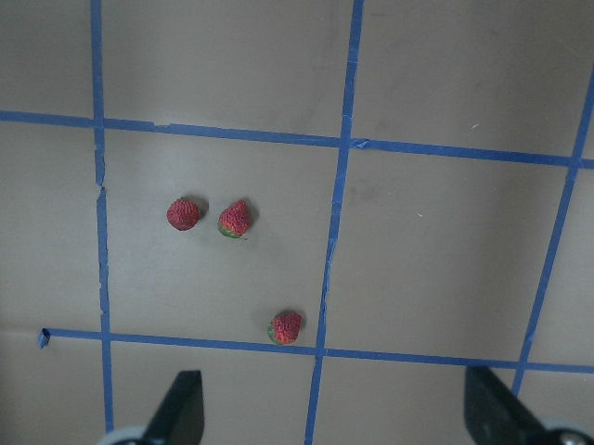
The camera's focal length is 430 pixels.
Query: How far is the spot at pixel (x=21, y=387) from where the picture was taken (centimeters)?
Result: 50.4 centimeters.
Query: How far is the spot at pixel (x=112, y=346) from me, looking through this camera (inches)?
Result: 19.3 inches.
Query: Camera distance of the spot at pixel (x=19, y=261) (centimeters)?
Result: 46.1 centimeters.
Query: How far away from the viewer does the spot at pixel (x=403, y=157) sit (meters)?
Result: 0.433 meters.
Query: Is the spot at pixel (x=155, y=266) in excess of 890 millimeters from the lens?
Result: No.
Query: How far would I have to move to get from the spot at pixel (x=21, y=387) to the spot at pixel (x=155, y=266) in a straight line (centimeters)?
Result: 22.9 centimeters.
